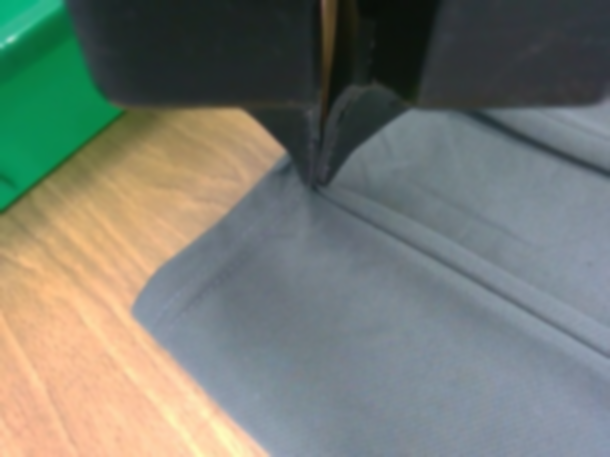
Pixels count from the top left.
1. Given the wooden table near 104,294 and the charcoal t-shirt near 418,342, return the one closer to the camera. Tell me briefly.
the charcoal t-shirt
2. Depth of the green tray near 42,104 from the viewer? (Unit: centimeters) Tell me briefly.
The camera is 15.8 cm from the green tray near 42,104.
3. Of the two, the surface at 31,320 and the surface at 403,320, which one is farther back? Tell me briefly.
It would be the surface at 31,320.
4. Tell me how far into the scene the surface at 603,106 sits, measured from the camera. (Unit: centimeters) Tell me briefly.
I'd say 15.6 cm.
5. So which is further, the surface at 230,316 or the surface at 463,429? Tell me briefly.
The surface at 230,316 lies farther out.
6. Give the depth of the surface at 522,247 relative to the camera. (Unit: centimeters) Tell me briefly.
The camera is 14.0 cm from the surface at 522,247.
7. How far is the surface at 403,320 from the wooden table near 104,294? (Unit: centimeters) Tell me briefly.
Looks like 12.0 cm.
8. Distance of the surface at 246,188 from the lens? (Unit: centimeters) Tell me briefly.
16.7 cm from the camera.
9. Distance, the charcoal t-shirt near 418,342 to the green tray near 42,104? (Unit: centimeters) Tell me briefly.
About 17.8 cm, straight-line.
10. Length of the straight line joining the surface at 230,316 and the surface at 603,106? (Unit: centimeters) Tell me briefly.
About 17.5 cm, straight-line.
